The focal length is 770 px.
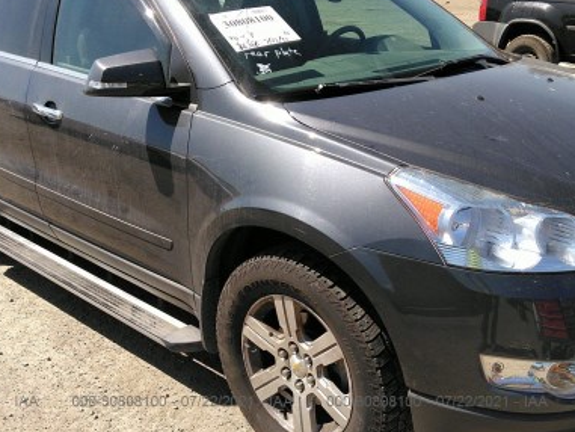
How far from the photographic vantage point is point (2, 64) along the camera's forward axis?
4.06 m

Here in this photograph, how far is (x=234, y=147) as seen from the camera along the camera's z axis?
9.31 ft

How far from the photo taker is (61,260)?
158 inches

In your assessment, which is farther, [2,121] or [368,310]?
[2,121]

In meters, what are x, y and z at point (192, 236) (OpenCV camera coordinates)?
(-0.38, 0.08, 3.07)

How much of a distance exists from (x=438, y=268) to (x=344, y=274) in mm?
386

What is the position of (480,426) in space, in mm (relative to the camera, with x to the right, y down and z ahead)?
(598, 651, 2356)

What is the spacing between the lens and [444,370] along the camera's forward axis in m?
2.37

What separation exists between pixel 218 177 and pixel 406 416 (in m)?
1.09

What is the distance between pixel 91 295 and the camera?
3643 mm

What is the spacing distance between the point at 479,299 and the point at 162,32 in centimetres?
173

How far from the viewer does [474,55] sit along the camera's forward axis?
145 inches

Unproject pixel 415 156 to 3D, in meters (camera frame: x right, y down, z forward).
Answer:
(0.42, -0.20, 2.51)

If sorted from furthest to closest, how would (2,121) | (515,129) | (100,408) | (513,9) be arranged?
(513,9) > (2,121) > (100,408) > (515,129)

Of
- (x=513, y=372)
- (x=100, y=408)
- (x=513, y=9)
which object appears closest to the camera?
(x=513, y=372)

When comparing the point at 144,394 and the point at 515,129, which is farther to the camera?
the point at 144,394

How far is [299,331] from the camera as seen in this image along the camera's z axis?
2771 mm

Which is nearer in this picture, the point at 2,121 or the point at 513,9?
the point at 2,121

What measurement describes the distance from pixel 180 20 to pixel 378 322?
148cm

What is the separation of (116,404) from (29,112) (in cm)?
148

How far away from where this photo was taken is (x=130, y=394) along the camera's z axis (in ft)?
11.5

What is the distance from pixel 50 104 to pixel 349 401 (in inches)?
80.5

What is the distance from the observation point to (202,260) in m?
3.05
